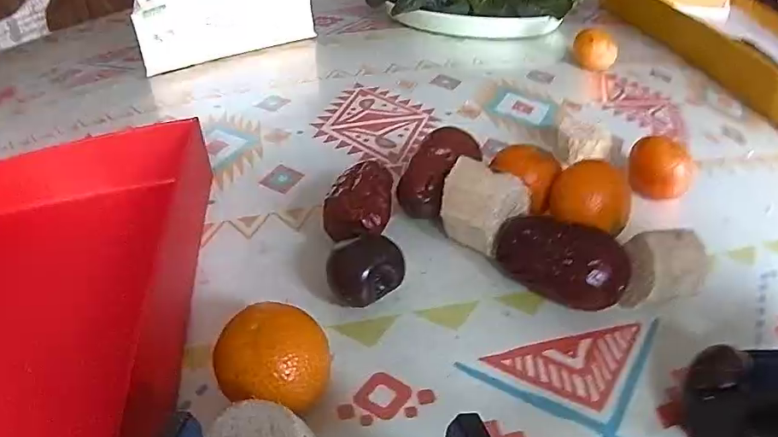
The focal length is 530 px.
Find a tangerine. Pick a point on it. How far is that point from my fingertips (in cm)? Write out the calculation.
Where the fingertips would meet: pixel (324, 423), depth ≈ 13.1 cm
Tangerine: pixel (272, 352), depth ≈ 14.8 cm
Ahead = object depth - fingertip depth = 14.8 - 13.1 = 1.7 cm
Right of the fingertips ≈ -1.5 cm
Down from the fingertips ≈ -1.6 cm
Total distance = √(ahead² + right² + down²) = √(1.7² + (-1.5)² + (-1.6)²) = 2.8 cm
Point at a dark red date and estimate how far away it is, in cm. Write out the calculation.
Position in the image: (358, 206)
Edge pixels: (324, 201), (391, 201)
Apparent size = 391 - 324 = 67 px
Real size ≈ 2.6 cm
Distance from the camera = focal length × real size / apparent size = 530 × 2.6 / 67 = 20.6 cm
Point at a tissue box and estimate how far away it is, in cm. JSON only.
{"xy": [191, 29], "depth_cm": 35.8}
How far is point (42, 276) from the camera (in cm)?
22.1
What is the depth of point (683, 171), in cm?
20.4
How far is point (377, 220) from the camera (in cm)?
19.8
